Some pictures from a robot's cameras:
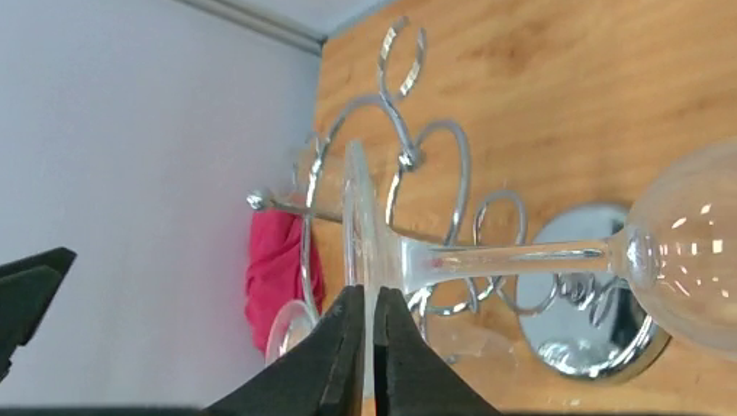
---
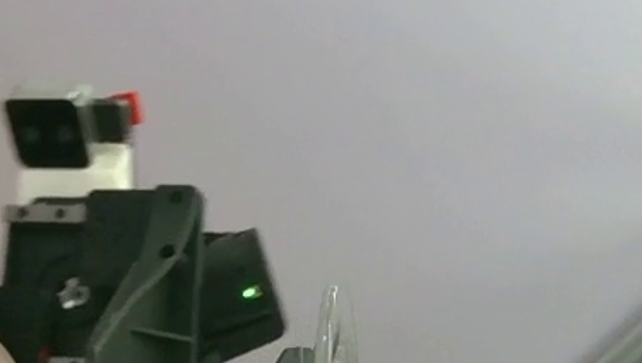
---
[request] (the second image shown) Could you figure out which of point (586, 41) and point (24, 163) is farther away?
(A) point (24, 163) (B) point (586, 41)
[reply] B
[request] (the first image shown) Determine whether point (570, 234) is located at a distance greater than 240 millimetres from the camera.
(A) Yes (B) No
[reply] A
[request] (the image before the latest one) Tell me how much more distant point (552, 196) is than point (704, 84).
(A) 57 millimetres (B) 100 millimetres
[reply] B
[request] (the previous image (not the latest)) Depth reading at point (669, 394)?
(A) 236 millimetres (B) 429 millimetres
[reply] B
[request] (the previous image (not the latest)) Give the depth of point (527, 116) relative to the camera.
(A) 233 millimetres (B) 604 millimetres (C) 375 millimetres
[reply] B
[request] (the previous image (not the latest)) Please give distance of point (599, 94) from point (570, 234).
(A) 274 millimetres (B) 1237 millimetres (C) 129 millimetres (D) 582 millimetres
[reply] C
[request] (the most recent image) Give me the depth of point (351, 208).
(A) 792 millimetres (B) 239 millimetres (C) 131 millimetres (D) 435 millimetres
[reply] A
